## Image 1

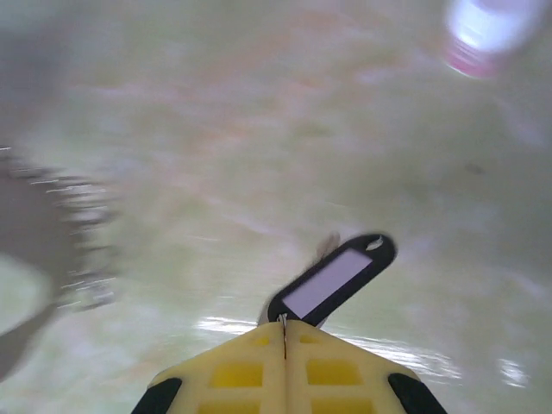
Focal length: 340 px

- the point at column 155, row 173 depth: 22 cm
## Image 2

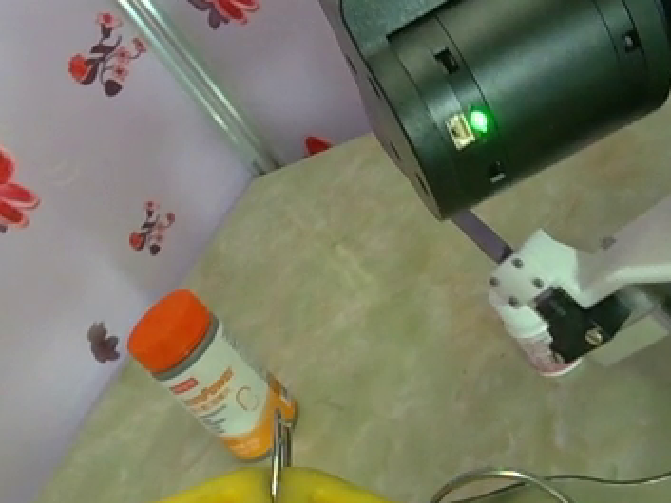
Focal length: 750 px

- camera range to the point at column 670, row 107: 50 cm
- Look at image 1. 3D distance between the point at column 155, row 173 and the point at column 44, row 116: 11 cm
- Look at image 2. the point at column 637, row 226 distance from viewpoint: 25 cm
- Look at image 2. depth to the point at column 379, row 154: 73 cm
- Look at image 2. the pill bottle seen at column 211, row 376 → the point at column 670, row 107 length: 34 cm
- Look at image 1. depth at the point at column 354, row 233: 17 cm
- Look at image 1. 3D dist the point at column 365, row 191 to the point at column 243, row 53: 11 cm
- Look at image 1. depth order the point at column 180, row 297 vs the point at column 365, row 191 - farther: The point at column 180, row 297
